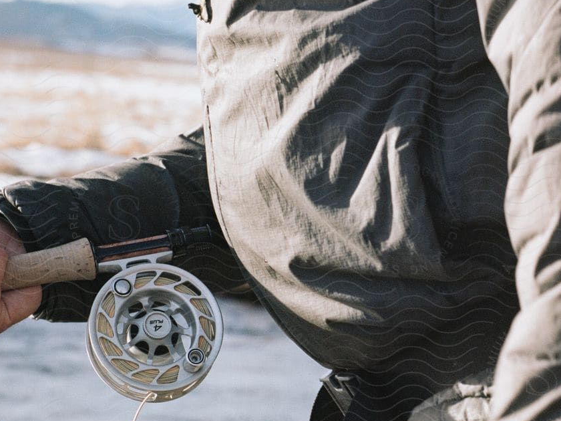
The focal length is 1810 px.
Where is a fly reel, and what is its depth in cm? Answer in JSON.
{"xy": [153, 330], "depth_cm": 149.2}
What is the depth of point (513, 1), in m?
1.053
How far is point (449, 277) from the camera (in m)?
1.165
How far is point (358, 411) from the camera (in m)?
1.289
